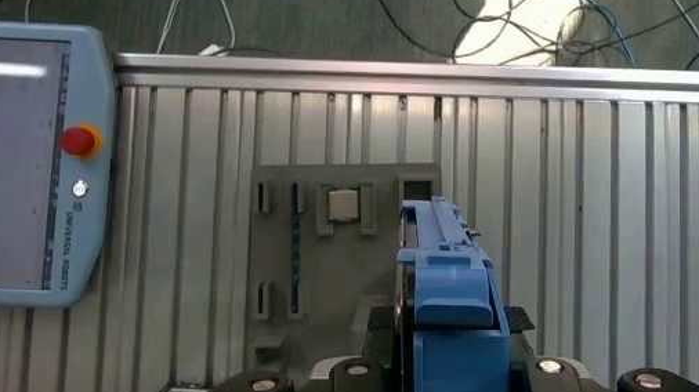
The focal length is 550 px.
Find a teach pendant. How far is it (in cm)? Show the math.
Position in the image: (25, 177)
Edge pixels: (42, 25), (42, 307)
Apparent size = 307 − 25 = 282 px
True size ≈ 29.6 cm
Depth = focal length × true size / apparent size = 550 × 29.6 / 282 = 57.7 cm
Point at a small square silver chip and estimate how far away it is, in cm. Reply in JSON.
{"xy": [340, 204], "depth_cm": 58.7}
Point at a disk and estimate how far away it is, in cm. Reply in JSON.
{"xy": [452, 314], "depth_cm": 12.2}
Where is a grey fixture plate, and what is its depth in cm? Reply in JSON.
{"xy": [281, 254], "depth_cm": 59.1}
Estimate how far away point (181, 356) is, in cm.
58.9
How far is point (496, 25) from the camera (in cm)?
148.1
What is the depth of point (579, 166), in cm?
61.5
